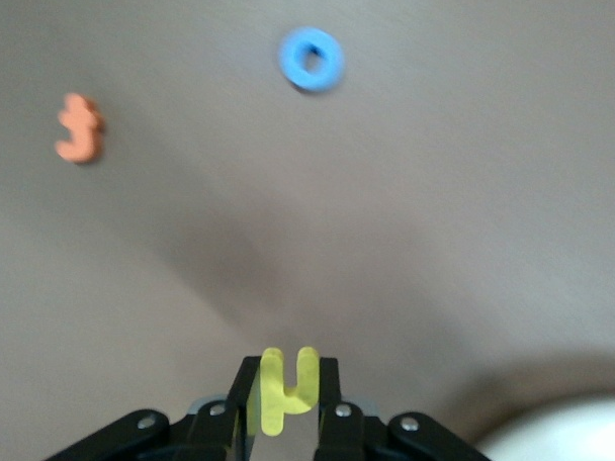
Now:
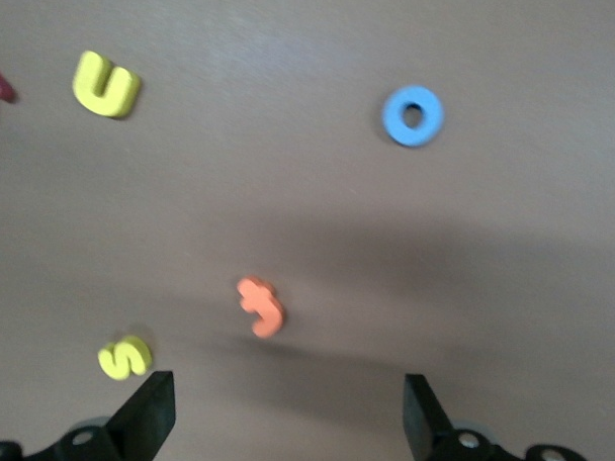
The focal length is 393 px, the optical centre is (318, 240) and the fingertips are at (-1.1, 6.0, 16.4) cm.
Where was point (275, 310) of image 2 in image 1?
[90, 142]
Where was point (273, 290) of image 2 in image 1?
[100, 124]
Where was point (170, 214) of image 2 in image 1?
out of view
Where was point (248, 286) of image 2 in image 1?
[76, 103]
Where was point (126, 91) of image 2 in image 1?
out of view
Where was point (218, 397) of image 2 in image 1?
out of view
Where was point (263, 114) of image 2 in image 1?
out of view
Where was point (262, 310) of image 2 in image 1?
[76, 134]
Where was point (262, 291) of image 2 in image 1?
[88, 117]
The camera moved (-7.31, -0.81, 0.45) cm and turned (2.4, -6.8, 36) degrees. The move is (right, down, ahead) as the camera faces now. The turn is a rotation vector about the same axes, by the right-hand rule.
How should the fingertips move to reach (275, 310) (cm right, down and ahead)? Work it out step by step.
Same point in image 1: (90, 142)
Lens distortion: small
Without the rotation = (90, 142) rotated by (-2.4, 6.8, -36) degrees = (139, 293)
Shift in x = 139 - 275 = -136 px
Pixels from centre = 139 - 318 = -179 px
Depth = (focal length · move right - pixels from centre · move ahead) / shift = (393 · (-7.31) - (-179) · 0.45) / (-136) = (-2872.83 - (-80.55)) / (-136) = -2792.28 / (-136) = 20.5 cm
Right of the camera = (x - centre x) · depth / focal length = (275 - 318) · 20.5 / 393 = -2.2 cm
Down from the camera = (y - centre y) · depth / focal length = (310 - 240) · 20.5 / 393 = 3.7 cm
Offset = (right, down, depth) - fingertips = (-2.2, 3.7, 20.5) - (-1.1, 6.0, 16.4) = (-1.1, -2.3, 4.1) cm
Is that point where the fingertips would close? no
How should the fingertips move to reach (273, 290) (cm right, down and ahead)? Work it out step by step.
Same point in image 1: (100, 124)
Lens distortion: small
Without the rotation = (100, 124) rotated by (-2.4, 6.8, -36) degrees = (136, 273)
Shift in x = 136 - 273 = -137 px
Pixels from centre = 136 - 318 = -182 px
Depth = (focal length · move right - pixels from centre · move ahead) / shift = (393 · (-7.31) - (-182) · 0.45) / (-137) = (-2872.83 - (-81.9)) / (-137) = -2790.93 / (-137) = 20.4 cm
Right of the camera = (x - centre x) · depth / focal length = (273 - 318) · 20.4 / 393 = -2.3 cm
Down from the camera = (y - centre y) · depth / focal length = (290 - 240) · 20.4 / 393 = 2.6 cm
Offset = (right, down, depth) - fingertips = (-2.3, 2.6, 20.4) - (-1.1, 6.0, 16.4) = (-1.2, -3.4, 4.0) cm
Is that point where the fingertips would close? no
